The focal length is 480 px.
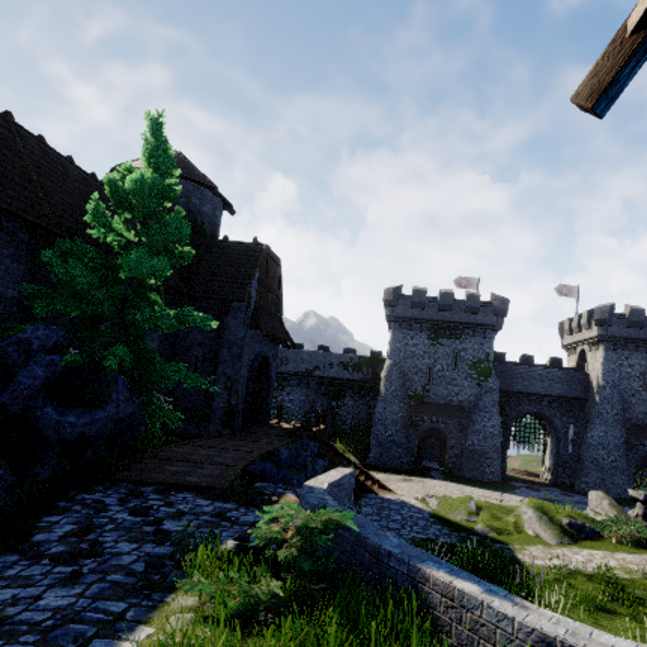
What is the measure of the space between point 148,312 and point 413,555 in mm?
8847

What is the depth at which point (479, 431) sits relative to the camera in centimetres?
4308

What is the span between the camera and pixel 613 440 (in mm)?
40898

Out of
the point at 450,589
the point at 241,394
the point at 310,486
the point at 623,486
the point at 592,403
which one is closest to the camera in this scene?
the point at 450,589

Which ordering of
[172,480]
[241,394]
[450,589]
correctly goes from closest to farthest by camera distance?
[450,589]
[172,480]
[241,394]

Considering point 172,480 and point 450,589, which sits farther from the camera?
point 172,480

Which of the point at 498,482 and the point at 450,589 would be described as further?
the point at 498,482

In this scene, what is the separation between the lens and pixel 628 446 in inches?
1631

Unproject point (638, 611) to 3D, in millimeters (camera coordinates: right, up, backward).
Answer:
(7704, -7058, -10941)

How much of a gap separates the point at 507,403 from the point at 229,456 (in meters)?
38.3

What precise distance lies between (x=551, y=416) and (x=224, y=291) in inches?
1482

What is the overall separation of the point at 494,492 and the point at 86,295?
3265cm

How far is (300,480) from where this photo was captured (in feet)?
48.9

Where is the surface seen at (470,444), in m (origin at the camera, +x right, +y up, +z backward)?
(13.60, -11.27, -42.98)

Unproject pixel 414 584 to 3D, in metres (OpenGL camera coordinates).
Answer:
(1.08, -3.09, -5.49)

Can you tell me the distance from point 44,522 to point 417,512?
1389 centimetres

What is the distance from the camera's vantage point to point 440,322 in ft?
149

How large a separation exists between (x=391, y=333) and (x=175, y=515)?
127 feet

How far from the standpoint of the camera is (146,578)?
19.9 feet

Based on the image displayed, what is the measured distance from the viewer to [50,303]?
38.5ft

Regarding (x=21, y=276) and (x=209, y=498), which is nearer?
(x=209, y=498)

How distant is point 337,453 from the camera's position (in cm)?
2460

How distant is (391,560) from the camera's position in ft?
19.3
